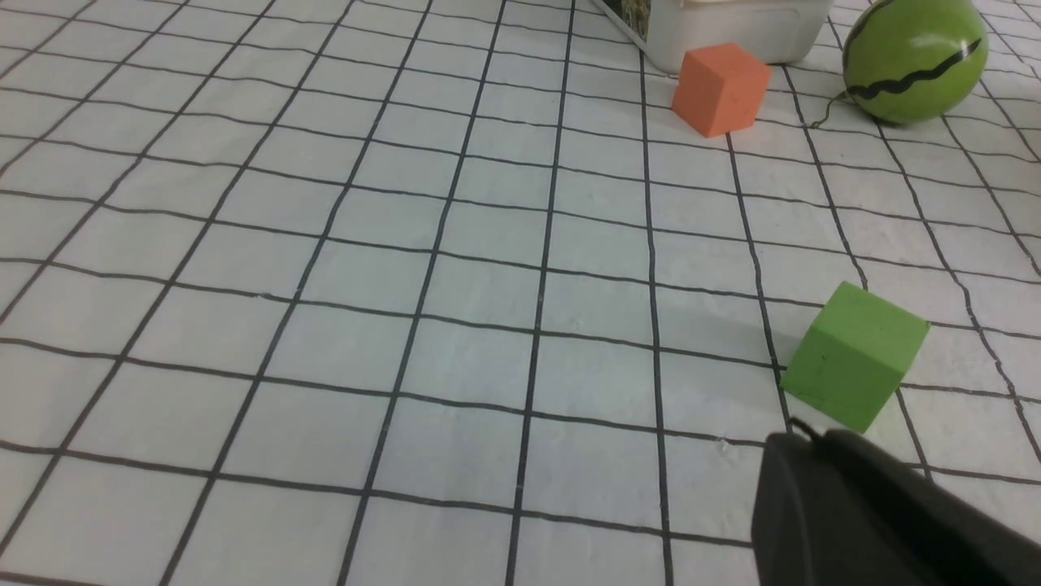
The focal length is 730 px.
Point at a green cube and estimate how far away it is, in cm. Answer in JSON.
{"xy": [853, 353], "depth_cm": 25.3}
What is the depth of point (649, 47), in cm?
45.0
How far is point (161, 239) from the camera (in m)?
0.298
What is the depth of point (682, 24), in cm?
42.3
